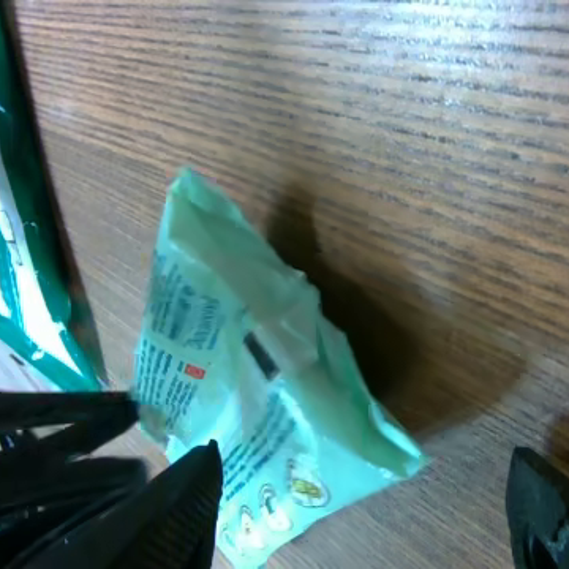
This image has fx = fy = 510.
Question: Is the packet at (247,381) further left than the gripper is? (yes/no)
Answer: yes

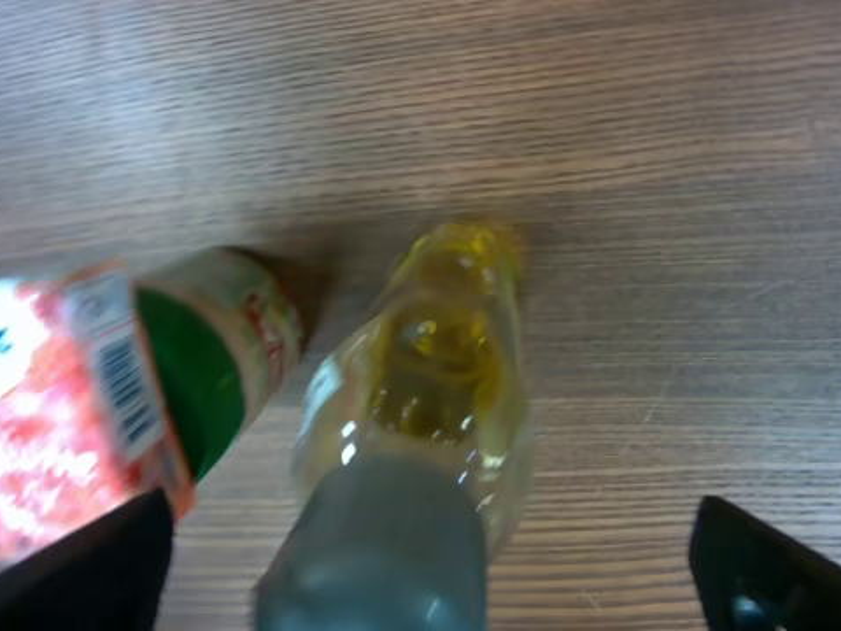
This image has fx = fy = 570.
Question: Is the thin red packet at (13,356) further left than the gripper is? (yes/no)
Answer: yes

